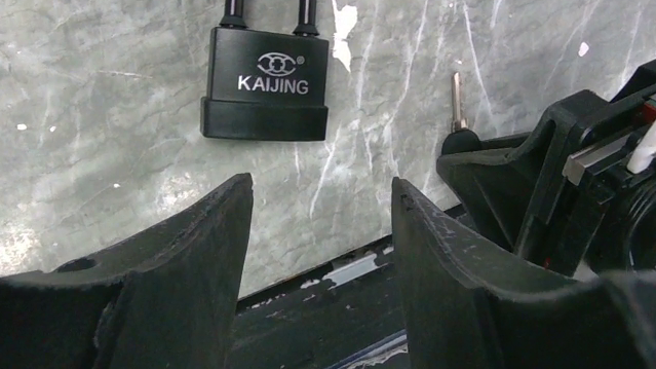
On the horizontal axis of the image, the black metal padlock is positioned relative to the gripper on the left.
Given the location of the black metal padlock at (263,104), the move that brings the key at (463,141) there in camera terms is 0.108 meters to the left, 0.017 meters up and 0.074 meters back.
